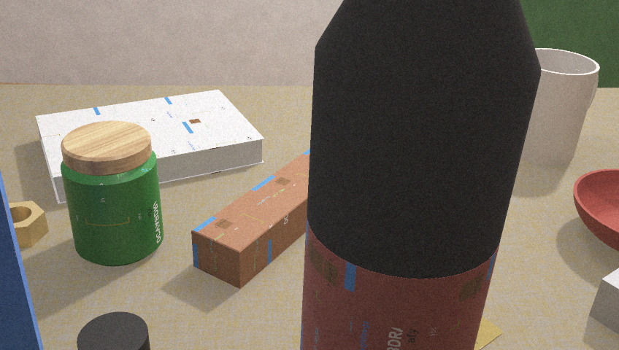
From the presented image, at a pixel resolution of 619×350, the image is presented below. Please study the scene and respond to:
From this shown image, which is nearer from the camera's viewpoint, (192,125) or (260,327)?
(260,327)

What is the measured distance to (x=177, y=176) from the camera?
23.60 inches

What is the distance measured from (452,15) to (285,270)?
12.53 inches

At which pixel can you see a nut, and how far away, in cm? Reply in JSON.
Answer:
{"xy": [31, 224], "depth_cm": 49.6}

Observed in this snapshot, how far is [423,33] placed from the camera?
0.207m

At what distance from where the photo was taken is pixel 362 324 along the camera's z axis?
26.4 cm

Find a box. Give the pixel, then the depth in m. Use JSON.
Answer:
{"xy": [255, 226], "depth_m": 0.478}

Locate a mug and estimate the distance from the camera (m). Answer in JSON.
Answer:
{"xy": [559, 106], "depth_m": 0.626}

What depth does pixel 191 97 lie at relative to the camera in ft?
2.309

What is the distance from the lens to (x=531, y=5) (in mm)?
1633

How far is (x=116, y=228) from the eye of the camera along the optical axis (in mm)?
461

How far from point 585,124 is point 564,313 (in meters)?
0.369

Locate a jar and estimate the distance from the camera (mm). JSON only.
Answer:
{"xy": [112, 192], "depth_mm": 445}

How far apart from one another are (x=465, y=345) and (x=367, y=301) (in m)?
0.058

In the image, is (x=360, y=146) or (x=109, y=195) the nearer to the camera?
(x=360, y=146)

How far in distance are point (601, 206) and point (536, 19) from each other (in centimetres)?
121.6

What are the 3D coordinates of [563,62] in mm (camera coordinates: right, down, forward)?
(278, -123, 677)

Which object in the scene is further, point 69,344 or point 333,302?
point 69,344

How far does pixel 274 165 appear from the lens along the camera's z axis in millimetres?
633

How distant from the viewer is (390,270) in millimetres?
245

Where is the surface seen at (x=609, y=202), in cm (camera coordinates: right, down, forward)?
(28.1, 2.6, 57.8)
